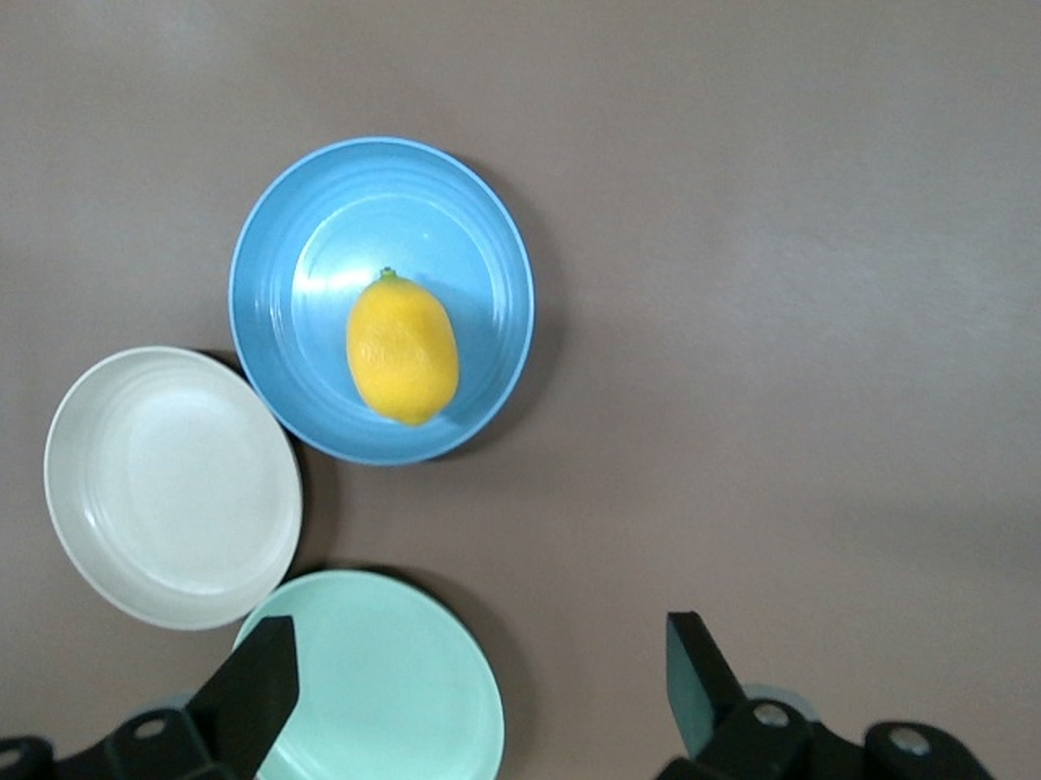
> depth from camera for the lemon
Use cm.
34.3
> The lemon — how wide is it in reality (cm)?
6.1
